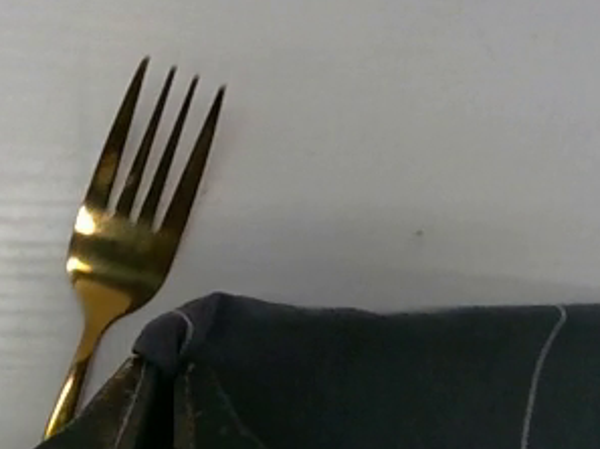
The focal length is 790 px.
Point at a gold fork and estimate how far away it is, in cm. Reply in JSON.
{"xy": [118, 253], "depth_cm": 18.0}
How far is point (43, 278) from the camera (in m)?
0.181
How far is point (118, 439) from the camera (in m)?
0.101
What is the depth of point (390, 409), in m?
0.182
